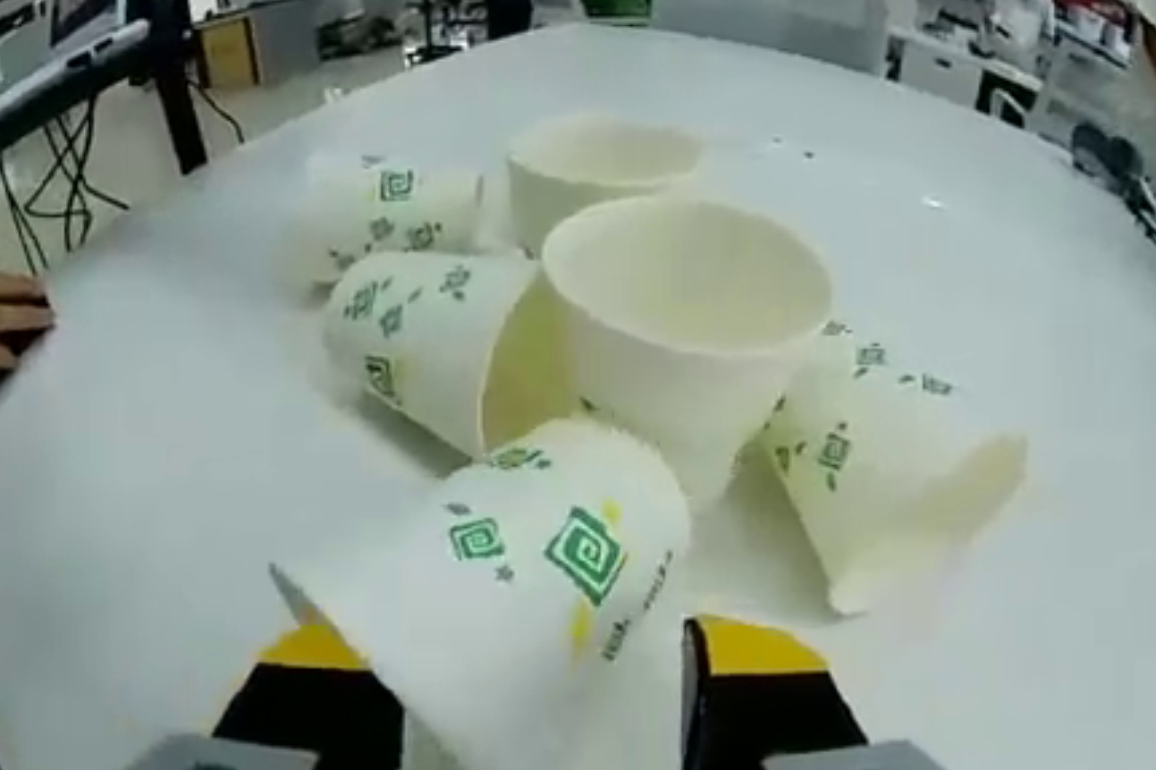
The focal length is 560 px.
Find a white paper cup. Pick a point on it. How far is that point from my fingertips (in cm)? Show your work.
Where the fingertips would meet: at (587, 578), depth ≈ 12.8 cm
White paper cup: at (449, 336), depth ≈ 16.3 cm
Ahead = object depth - fingertip depth = 16.3 - 12.8 = 3.5 cm
Right of the fingertips ≈ -3.8 cm
Down from the fingertips ≈ -5.9 cm
Straight-line distance = sqrt(ahead^2 + right^2 + down^2) = sqrt(3.5^2 + (-3.8)^2 + (-5.9)^2) = 7.8 cm
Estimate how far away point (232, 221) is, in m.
0.355
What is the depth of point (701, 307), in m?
0.152
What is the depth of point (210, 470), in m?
0.187
